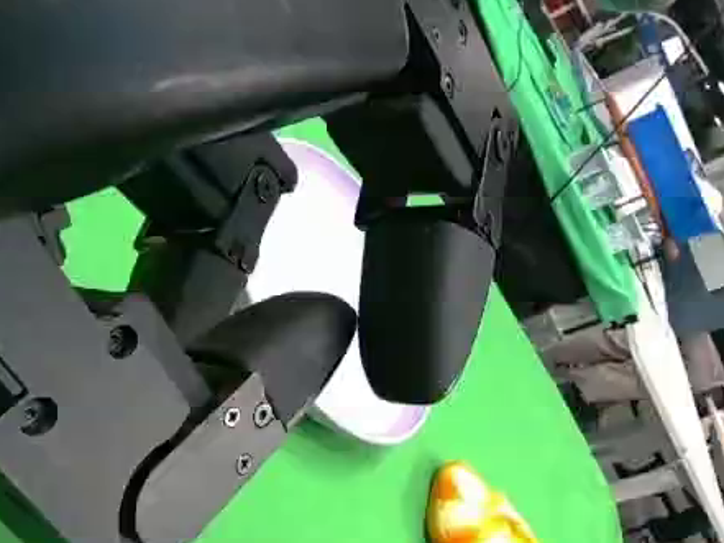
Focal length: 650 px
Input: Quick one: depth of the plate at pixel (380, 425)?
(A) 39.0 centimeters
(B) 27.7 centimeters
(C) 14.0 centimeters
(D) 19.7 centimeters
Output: A
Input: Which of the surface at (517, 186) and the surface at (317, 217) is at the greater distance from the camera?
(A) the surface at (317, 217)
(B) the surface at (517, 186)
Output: B
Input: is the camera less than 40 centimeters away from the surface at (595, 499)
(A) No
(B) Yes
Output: A
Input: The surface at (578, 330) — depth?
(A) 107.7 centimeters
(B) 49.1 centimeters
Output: A
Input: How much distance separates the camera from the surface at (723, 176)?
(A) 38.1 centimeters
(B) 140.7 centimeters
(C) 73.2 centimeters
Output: B
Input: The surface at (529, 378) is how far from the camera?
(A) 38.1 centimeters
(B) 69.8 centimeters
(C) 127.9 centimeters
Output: B
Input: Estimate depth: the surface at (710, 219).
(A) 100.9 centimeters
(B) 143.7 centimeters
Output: A
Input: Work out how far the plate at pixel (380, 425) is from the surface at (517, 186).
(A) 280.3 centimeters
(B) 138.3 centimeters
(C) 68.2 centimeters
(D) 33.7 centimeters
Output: C
